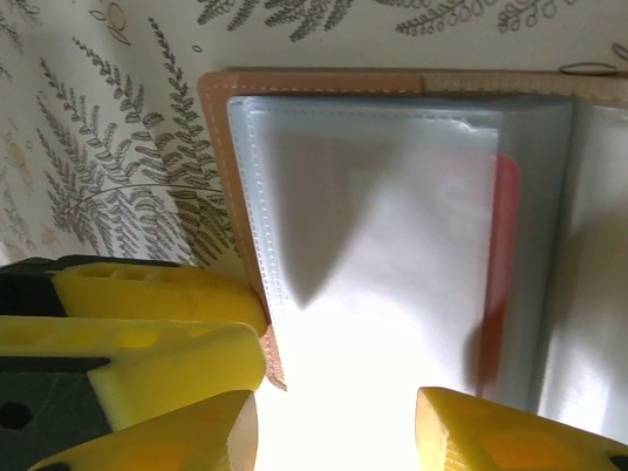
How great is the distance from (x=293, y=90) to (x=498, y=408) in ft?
0.25

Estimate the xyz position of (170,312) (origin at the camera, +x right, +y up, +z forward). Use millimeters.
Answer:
(-44, -23, 141)

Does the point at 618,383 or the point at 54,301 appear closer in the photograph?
the point at 618,383

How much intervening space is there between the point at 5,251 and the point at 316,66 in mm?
298

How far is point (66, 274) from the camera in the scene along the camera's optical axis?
0.14 m

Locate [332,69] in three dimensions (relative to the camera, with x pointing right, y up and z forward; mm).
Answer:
(4, 34, 95)

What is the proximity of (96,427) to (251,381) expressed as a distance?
3.6 cm

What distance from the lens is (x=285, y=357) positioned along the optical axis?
138 mm

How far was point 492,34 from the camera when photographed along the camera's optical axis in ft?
0.24

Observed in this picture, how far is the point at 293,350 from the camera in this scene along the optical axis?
0.13m

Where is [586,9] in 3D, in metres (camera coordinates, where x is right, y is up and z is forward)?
(0.040, 0.033, 0.064)

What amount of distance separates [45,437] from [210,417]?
37 millimetres

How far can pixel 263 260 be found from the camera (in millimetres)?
120

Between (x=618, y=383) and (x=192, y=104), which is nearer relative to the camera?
(x=618, y=383)

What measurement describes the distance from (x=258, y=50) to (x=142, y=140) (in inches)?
2.50

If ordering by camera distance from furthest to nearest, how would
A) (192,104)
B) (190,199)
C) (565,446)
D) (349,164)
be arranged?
(190,199) > (192,104) > (349,164) > (565,446)

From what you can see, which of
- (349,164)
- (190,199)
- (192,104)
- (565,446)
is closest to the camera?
(565,446)

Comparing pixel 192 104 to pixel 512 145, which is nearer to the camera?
pixel 512 145

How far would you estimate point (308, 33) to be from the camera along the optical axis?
0.10m

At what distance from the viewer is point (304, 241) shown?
0.10 m

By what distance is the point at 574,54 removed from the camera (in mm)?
68

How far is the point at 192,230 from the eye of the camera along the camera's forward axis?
0.506 ft

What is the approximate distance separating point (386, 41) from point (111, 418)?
9.0cm
